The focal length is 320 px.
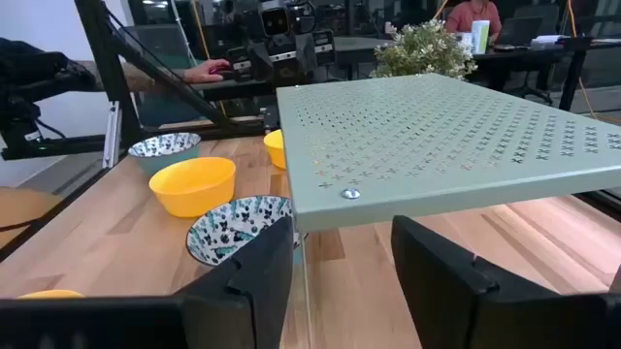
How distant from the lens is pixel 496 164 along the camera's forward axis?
178 millimetres

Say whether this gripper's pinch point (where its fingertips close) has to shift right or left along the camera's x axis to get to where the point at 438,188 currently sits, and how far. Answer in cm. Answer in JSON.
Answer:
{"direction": "right", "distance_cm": 5.1}

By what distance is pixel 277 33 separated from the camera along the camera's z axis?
1.728ft

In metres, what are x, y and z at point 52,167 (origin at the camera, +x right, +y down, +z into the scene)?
(-0.545, -0.017, 0.645)

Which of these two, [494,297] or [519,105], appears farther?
[519,105]

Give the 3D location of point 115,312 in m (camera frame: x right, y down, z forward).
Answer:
(-0.023, 0.016, 0.035)

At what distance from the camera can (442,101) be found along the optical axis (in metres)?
0.31

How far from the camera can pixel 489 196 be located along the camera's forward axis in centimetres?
15.8

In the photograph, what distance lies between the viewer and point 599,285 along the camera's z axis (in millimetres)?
282

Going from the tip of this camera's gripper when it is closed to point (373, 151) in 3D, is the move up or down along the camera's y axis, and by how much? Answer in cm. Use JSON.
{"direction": "up", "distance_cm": 3.4}

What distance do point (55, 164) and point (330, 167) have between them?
72.6cm

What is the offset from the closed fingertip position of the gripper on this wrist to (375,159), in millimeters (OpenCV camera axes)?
(27, -28, 86)

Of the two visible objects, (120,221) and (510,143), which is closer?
(510,143)

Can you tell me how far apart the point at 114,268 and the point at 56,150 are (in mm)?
539

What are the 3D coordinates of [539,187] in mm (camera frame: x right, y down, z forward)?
(115, 6, 161)

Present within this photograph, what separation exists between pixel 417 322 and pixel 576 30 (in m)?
4.42

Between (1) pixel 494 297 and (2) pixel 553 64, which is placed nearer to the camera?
(1) pixel 494 297

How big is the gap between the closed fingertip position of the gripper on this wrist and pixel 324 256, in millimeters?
243

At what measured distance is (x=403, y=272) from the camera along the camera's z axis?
0.09m

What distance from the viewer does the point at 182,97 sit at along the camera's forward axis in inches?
26.94

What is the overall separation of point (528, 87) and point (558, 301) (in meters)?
3.87

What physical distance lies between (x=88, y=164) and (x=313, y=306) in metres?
0.60

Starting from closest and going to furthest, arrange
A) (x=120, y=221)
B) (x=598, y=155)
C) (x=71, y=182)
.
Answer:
(x=598, y=155) < (x=120, y=221) < (x=71, y=182)

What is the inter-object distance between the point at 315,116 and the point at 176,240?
0.24 metres

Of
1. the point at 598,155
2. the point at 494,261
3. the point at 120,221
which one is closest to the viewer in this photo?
the point at 598,155

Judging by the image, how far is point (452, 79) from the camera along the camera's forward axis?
15.65 inches

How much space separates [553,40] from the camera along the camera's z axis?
2456mm
